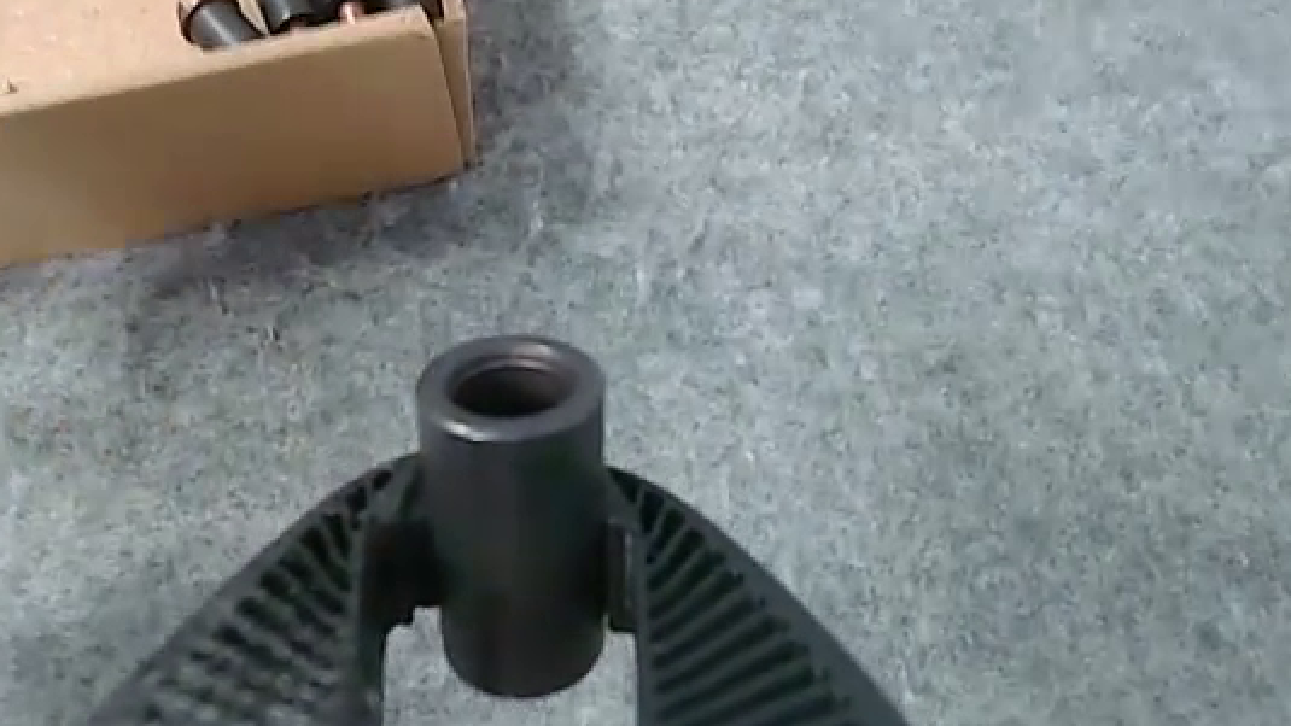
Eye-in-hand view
Question: For a 0.03 metres opening, is the sleeve narrow enough? Return a boolean.
Answer: true

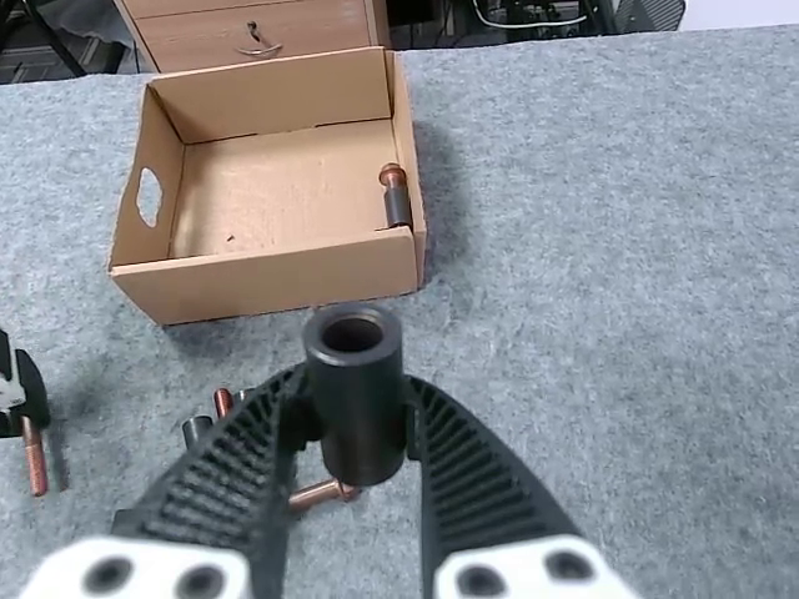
Question: For a 0.009 metres opening, is the black sleeve narrow enough? Return a boolean.
Answer: false

